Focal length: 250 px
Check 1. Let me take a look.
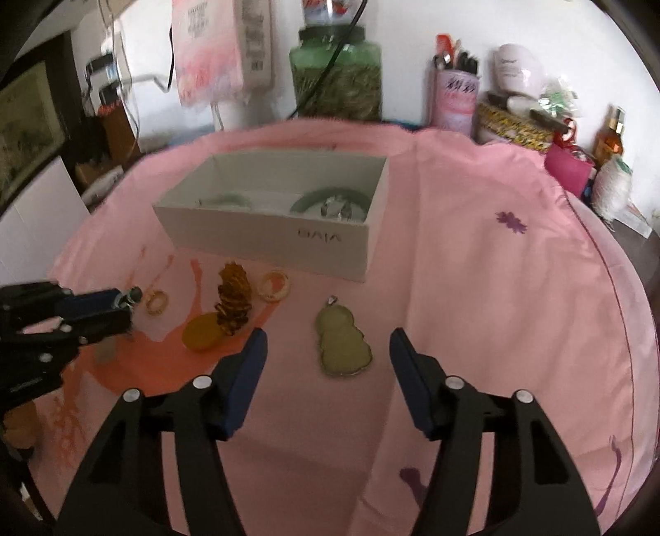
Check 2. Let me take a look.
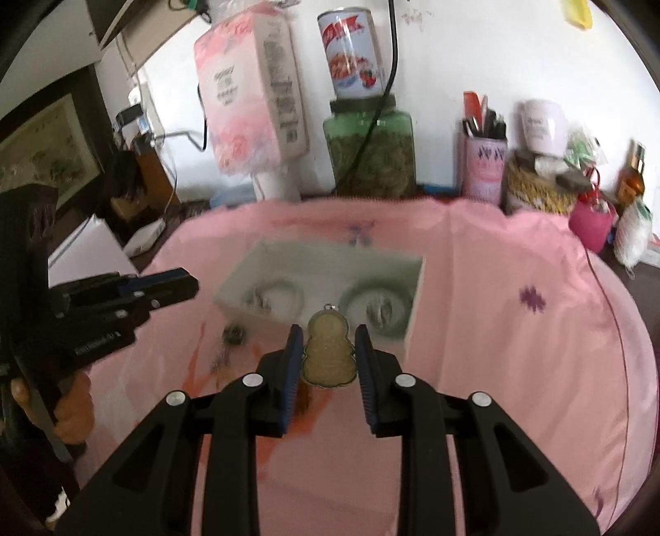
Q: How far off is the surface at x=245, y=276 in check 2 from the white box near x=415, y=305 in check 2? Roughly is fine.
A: Roughly 18 cm
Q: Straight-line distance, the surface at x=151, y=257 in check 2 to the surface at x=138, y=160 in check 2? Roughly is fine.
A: Roughly 209 cm
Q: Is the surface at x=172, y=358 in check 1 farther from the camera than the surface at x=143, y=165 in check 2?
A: No
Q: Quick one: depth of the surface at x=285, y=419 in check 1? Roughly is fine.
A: Roughly 11 cm
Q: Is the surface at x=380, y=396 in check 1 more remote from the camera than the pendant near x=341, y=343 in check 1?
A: No
